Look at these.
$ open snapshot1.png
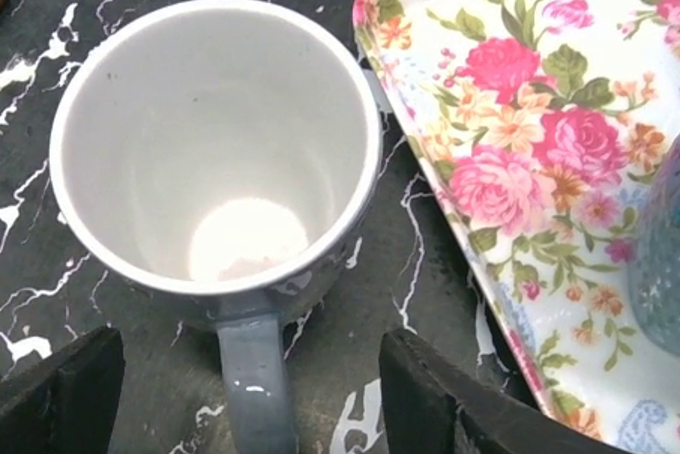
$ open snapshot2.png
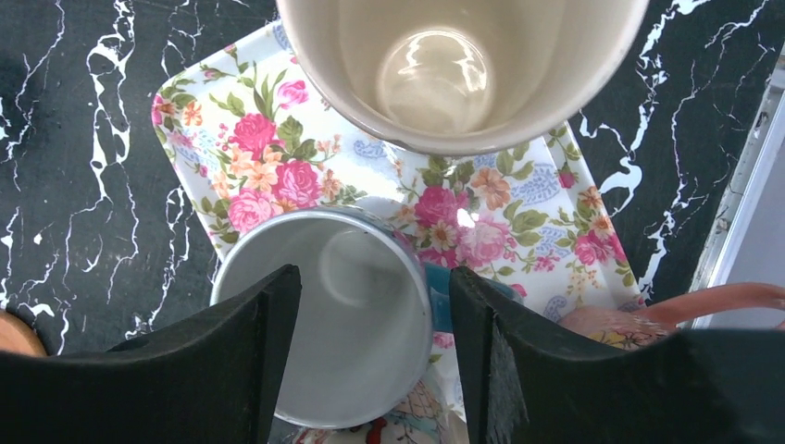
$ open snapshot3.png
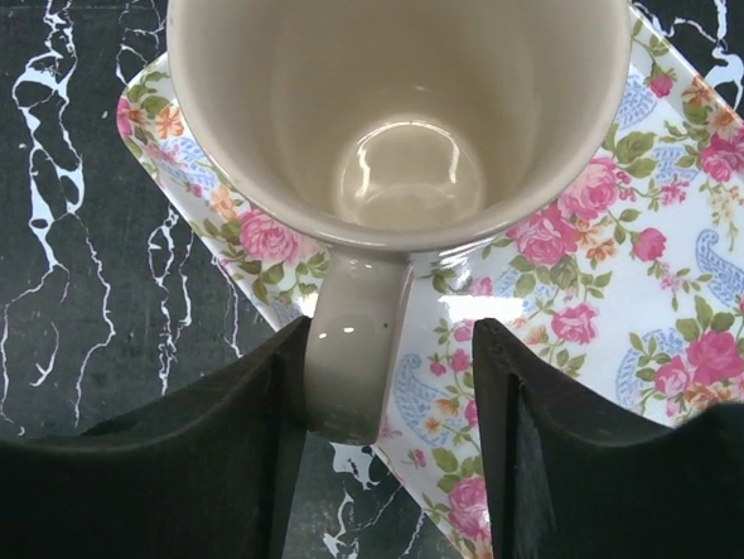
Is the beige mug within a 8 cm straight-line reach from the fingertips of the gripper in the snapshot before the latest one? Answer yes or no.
No.
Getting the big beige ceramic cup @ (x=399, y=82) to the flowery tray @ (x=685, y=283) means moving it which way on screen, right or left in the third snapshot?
Right.
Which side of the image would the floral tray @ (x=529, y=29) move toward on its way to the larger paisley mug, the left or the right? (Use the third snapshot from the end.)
Left.
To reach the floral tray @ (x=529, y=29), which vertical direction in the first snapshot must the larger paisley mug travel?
Up.
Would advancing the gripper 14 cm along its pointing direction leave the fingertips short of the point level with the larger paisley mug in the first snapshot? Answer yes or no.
No.
